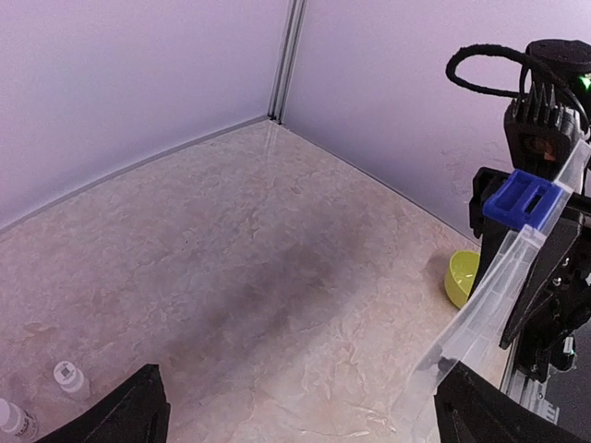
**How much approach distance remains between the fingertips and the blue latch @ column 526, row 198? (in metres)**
About 0.014 metres.

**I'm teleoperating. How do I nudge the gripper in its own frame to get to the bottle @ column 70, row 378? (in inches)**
8.5 inches left, 5.9 inches down and 3.2 inches forward.

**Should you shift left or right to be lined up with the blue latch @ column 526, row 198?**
Right.

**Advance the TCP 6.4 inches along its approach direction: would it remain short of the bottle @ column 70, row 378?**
No.

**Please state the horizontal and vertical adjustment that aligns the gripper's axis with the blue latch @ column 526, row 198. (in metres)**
0.069 metres right and 0.057 metres up.

